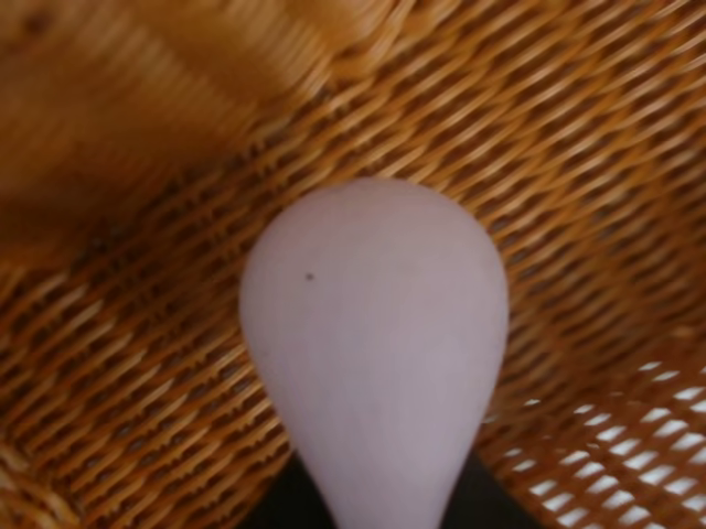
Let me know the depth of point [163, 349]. 16.9 cm
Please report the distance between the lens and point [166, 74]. 11.7 cm
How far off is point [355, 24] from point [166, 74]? 4.7 cm
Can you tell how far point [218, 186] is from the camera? 16.3 cm
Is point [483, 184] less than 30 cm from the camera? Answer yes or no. Yes
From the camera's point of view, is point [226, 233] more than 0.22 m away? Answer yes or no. No
